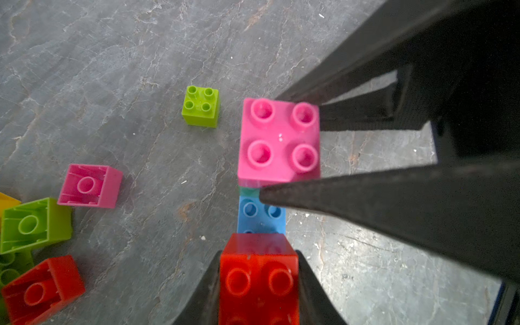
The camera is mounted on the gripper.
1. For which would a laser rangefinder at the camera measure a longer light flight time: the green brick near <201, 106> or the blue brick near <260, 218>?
the green brick
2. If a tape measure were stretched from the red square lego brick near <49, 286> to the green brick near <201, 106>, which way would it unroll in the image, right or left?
right
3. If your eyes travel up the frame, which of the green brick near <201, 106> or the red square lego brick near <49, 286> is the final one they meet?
the green brick
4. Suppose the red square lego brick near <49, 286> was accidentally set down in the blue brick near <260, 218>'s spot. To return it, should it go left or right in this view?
left
